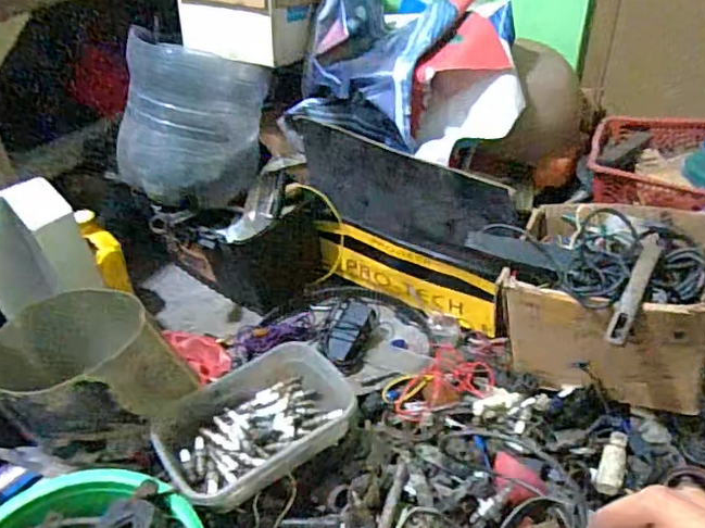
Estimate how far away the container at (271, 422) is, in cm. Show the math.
Edge pixels: (171, 482), (343, 374)
Real size ≈ 27.8 cm
Size in the image = √((343 − 171)² + (482 − 374)²) = 203 px
Focal length ≈ 620 px
Depth = focal length × real size / size in the image = 620 × 27.8 / 203 = 84.9 cm
